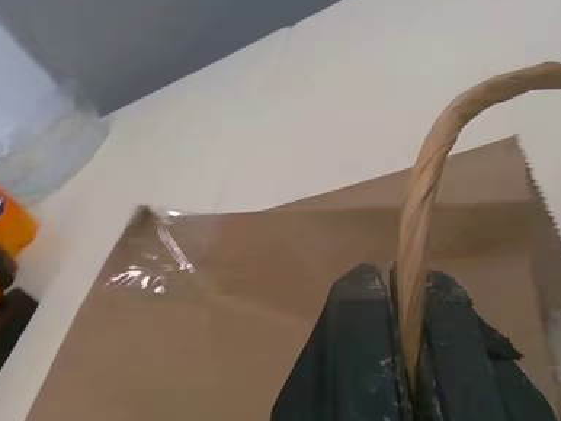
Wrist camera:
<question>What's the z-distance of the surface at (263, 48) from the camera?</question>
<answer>About 61.2 cm.</answer>
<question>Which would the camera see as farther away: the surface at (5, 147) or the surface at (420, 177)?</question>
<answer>The surface at (5, 147).</answer>
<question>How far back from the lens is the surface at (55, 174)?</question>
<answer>About 64.1 cm.</answer>
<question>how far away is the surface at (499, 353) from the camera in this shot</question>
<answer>About 6.7 cm.</answer>
